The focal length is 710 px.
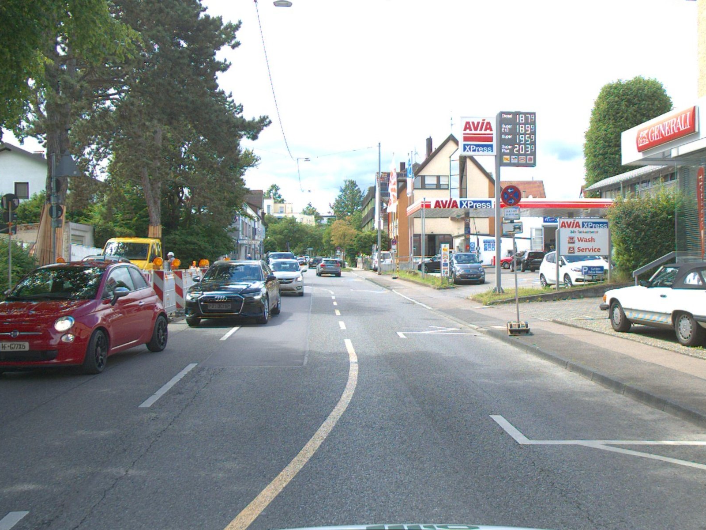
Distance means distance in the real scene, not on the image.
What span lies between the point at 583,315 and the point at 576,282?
8025 millimetres

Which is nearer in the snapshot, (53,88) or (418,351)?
(418,351)

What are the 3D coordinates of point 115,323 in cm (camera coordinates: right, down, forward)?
(-338, 80, 1033)

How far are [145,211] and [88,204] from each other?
7298 millimetres

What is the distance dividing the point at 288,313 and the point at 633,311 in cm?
949

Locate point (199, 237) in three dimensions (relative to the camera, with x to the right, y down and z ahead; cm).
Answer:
(-1105, -191, 5202)

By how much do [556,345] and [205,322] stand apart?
8.84 m

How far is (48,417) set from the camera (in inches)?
277

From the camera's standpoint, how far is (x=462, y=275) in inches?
1391

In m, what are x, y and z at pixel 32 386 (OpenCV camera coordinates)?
(-3.83, 1.38, 8.73)

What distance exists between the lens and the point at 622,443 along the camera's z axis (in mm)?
6007

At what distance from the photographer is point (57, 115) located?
86.5ft

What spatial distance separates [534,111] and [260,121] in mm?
10857

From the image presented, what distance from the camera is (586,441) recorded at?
614 cm

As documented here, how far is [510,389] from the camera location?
853 centimetres

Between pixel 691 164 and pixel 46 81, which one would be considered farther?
pixel 46 81

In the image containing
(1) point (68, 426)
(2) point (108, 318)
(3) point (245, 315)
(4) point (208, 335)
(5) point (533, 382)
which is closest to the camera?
(1) point (68, 426)

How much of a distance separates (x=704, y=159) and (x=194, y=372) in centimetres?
1216

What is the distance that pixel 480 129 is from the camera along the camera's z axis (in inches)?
1000

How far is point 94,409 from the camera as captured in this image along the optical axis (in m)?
7.35

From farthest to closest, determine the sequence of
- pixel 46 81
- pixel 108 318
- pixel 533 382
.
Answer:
pixel 46 81 → pixel 108 318 → pixel 533 382

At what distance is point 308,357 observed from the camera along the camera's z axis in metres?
11.0

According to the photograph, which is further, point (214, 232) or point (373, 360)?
point (214, 232)
